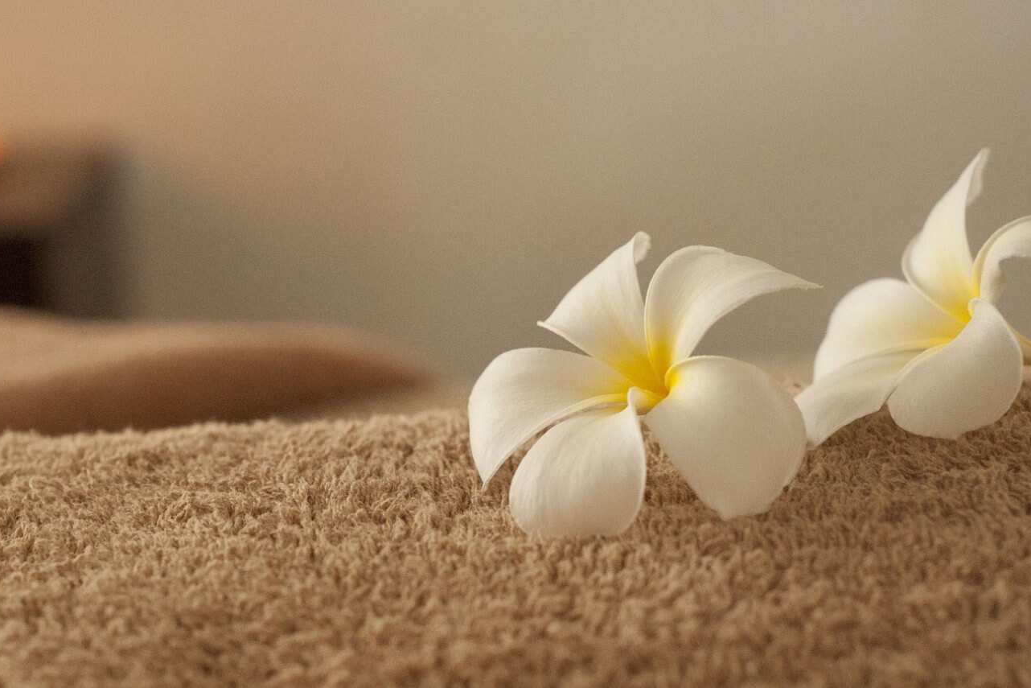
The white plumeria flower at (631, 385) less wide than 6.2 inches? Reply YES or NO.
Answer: YES.
